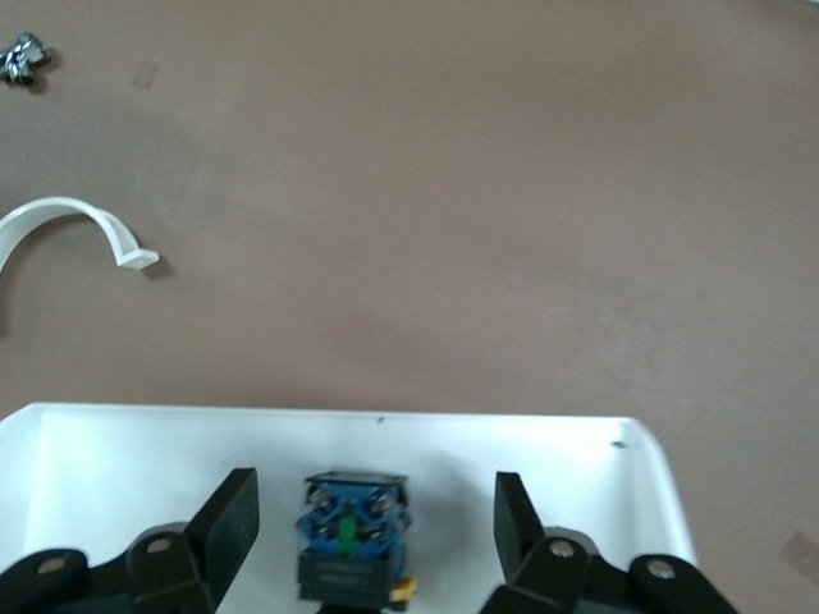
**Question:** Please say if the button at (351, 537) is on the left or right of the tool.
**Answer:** Left

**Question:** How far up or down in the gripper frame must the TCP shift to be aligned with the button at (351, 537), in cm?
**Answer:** 2.0 cm down

